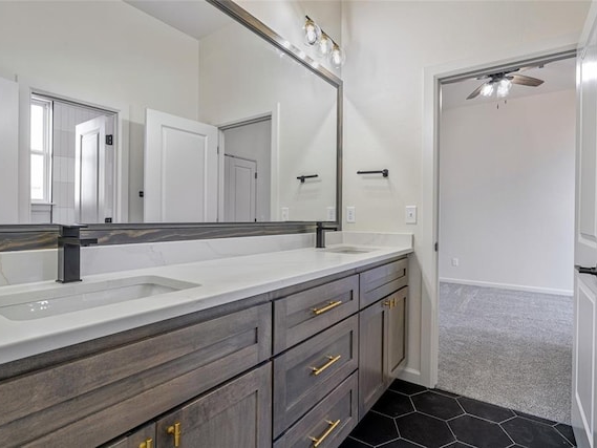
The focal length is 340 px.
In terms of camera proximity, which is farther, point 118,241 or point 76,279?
point 118,241

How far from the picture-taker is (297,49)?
2181mm

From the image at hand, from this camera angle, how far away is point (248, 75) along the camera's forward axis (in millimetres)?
1872

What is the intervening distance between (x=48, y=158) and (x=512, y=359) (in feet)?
10.1

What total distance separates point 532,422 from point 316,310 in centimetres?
147

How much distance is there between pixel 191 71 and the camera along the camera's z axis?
5.08 feet

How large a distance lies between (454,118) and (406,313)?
13.4 feet

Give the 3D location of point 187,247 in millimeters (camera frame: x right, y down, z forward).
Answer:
(-485, 101, 1500)

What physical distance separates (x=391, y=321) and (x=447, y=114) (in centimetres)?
436

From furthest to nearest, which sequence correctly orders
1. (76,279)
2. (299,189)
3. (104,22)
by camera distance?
(299,189) → (104,22) → (76,279)

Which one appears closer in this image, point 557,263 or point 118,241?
point 118,241

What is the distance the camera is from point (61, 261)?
3.51ft

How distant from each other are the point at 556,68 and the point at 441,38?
253 centimetres

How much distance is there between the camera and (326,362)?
136cm

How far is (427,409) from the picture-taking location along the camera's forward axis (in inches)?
75.5

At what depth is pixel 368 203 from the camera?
242cm

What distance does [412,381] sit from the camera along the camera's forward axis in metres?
2.23

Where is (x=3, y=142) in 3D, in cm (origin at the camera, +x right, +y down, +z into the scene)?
(-86, -24, 102)

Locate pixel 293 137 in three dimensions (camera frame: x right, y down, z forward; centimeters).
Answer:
(-3, -57, 227)

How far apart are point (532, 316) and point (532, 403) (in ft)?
6.56

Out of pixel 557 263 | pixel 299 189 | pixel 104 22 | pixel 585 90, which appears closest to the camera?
pixel 104 22

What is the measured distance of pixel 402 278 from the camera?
2.14 meters

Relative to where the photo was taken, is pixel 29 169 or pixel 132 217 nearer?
pixel 29 169
